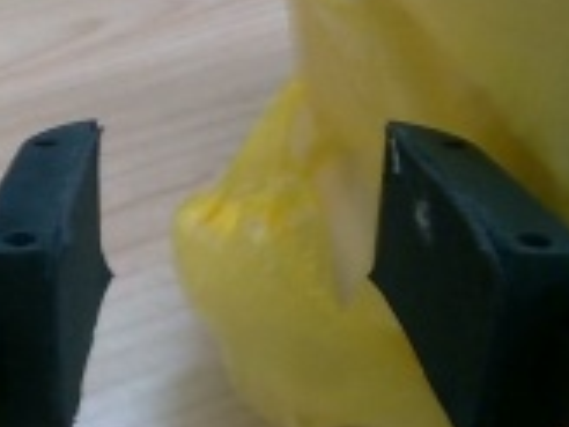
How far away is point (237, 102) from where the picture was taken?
0.838 feet

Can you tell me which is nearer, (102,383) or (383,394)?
(383,394)

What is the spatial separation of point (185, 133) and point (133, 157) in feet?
0.067

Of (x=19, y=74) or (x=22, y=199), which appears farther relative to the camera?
(x=19, y=74)

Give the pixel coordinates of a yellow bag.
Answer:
(477, 39)

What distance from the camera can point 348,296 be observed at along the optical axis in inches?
5.07

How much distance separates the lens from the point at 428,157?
93 millimetres

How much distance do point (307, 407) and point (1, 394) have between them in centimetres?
6.8

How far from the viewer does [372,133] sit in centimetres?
12.8

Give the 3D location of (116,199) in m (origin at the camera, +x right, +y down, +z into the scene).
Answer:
(-0.049, -0.004, 0.217)

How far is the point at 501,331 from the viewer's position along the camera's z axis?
77 millimetres

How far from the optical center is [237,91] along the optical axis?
259 millimetres

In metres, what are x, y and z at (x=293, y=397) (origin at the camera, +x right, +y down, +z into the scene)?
(0.001, 0.031, 0.133)

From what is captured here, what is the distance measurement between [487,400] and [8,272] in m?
0.049

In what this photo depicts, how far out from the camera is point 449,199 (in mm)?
85

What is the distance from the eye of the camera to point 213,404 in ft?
0.581

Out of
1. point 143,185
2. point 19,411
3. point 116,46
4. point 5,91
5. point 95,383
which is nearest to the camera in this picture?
point 19,411
